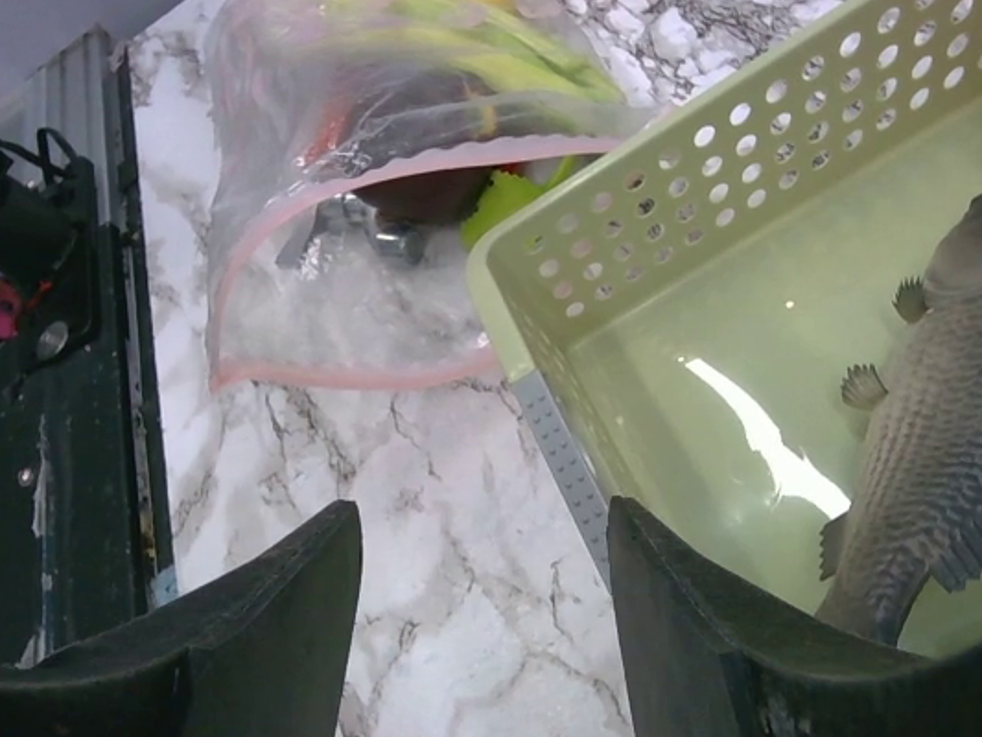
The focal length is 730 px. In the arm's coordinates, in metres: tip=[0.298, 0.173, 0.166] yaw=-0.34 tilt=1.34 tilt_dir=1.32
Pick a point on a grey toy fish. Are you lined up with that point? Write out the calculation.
Grey toy fish: at (979, 448)
Going straight down, the gripper lands at: (642, 633)
Error right in the image ≈ 0.115 m
Error up in the image ≈ 0.037 m
Image right, in the arm's axes = (cos(yaw), sin(yaw)) = (cos(-0.34), sin(-0.34)) = (0.943, -0.333)
Image up, in the arm's axes = (-sin(yaw), cos(yaw)) = (0.333, 0.943)
Move = error right * image right + error up * image up = 0.115 * (0.943, -0.333) + 0.037 * (0.333, 0.943) = (0.121, -0.003) m
New position = tip + move = (0.298, 0.173) + (0.121, -0.003) = (0.419, 0.170) m
Length of the move = sqrt(0.121^2 + (-0.003)^2) = 0.121 m
Lined up (within 0.02 m)? 0.121 >= 0.02, so no
